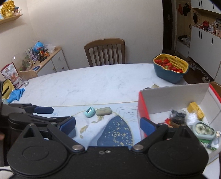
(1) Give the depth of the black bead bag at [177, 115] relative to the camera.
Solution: Estimated at 25.1 cm.
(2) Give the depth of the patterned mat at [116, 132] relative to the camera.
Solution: Estimated at 29.5 cm.
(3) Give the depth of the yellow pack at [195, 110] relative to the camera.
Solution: Estimated at 25.0 cm.
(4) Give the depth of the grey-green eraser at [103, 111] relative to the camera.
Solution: Estimated at 34.2 cm.
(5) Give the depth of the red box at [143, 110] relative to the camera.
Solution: Estimated at 22.9 cm.
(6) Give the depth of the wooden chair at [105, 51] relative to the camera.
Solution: Estimated at 115.2 cm.
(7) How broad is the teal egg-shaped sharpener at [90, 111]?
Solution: I'd say 4.0 cm.
